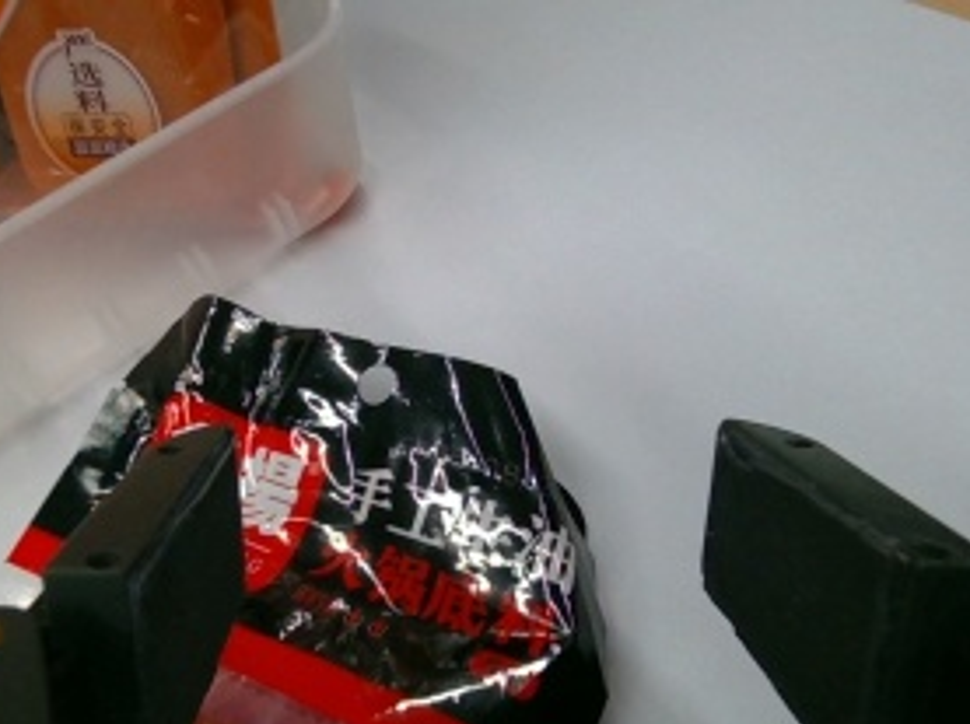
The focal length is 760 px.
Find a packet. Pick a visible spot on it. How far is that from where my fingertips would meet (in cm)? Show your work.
Where the fingertips would meet: pixel (468, 464), depth ≈ 11.2 cm
Packet: pixel (418, 624), depth ≈ 12.4 cm
Forward = object depth − fingertip depth = 12.4 − 11.2 = 1.2 cm
Right of the fingertips ≈ -0.7 cm
Down from the fingertips ≈ 2.7 cm
Distance = √(forward² + right² + down²) = √(1.2² + (-0.7)² + 2.7²) = 3.0 cm
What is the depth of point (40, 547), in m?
0.142
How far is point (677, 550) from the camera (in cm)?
14.0
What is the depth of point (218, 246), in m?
0.189
